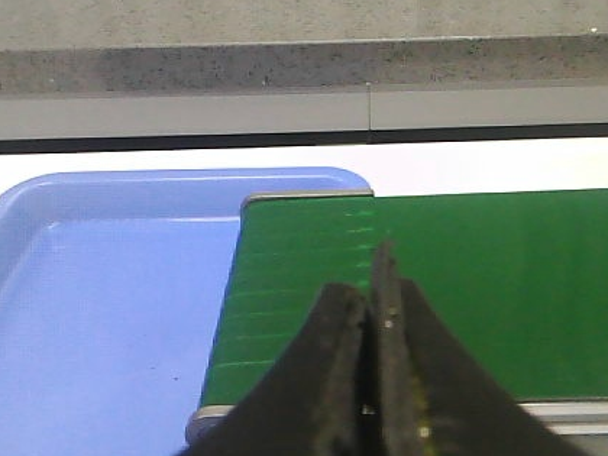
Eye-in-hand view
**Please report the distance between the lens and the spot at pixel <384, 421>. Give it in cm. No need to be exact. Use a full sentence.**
Relative to the camera, the spot at pixel <384, 421> sits at a depth of 8 centimeters.

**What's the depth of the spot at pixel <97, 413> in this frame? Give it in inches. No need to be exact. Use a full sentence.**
From where the picture was taken, the spot at pixel <97, 413> is about 15 inches away.

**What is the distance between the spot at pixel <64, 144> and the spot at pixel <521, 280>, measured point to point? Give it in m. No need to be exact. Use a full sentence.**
A string stretched from the spot at pixel <64, 144> to the spot at pixel <521, 280> would measure 0.41 meters.

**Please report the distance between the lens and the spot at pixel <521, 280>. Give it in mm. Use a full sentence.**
The depth of the spot at pixel <521, 280> is 350 millimeters.

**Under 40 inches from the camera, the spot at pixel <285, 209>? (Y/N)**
Y

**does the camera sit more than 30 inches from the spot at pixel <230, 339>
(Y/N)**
N

